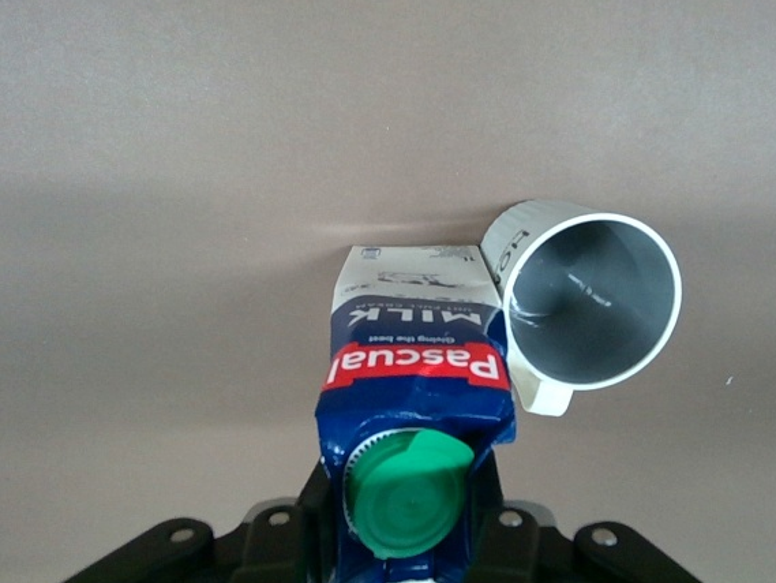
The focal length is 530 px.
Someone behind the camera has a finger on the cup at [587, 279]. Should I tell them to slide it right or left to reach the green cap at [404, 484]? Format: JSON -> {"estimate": "left"}
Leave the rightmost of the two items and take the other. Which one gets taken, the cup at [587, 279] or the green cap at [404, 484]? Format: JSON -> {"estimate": "the green cap"}
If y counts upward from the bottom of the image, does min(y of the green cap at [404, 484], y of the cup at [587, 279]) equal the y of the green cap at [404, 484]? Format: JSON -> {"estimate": "yes"}
